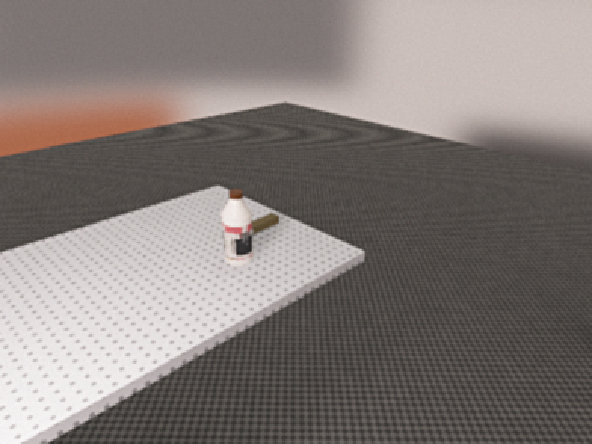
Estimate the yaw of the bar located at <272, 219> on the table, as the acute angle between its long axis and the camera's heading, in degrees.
42 deg.
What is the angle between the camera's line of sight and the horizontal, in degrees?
26 deg.
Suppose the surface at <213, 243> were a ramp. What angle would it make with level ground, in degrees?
0 deg.
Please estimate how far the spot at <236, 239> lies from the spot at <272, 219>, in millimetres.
221 millimetres.
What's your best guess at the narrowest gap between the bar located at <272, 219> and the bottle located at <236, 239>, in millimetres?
76 millimetres.
